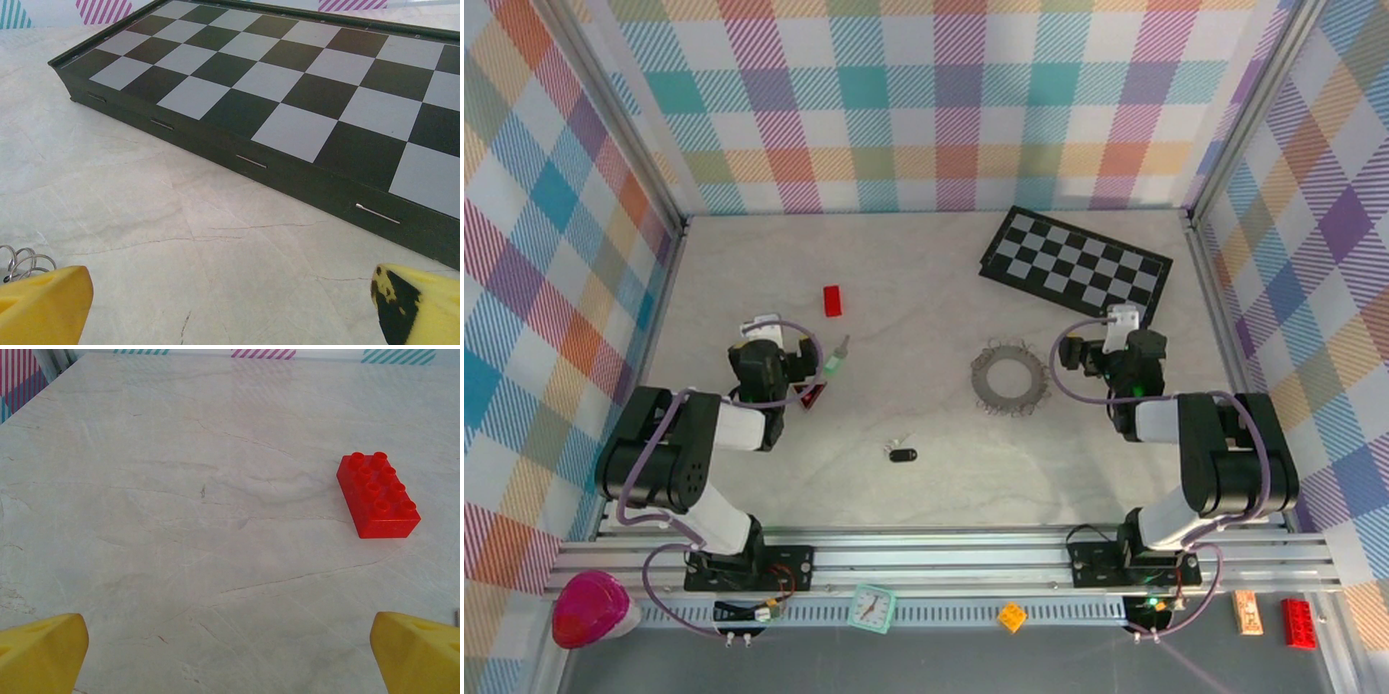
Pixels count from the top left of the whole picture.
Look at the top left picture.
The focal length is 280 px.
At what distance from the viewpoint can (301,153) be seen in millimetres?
162

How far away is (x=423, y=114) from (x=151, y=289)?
0.193 m

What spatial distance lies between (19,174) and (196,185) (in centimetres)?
15.2

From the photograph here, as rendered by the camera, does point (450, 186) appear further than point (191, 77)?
No

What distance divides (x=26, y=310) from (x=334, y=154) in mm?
148

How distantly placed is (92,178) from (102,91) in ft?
0.241

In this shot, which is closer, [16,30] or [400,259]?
[400,259]

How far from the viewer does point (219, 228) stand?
7.15 inches

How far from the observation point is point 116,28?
295 mm

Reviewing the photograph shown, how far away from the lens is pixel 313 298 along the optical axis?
15.0 centimetres

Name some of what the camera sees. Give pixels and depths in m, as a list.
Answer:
- chequered board (288, 94): 0.197 m

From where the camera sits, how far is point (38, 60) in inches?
14.06

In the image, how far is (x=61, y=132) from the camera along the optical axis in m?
0.261

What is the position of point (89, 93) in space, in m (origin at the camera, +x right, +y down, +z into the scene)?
(-0.123, -0.072, 0.252)

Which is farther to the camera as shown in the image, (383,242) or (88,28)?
(88,28)

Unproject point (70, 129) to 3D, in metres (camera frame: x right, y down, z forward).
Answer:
(-0.146, -0.042, 0.262)

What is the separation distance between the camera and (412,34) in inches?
9.01

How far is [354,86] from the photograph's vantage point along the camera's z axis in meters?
0.195
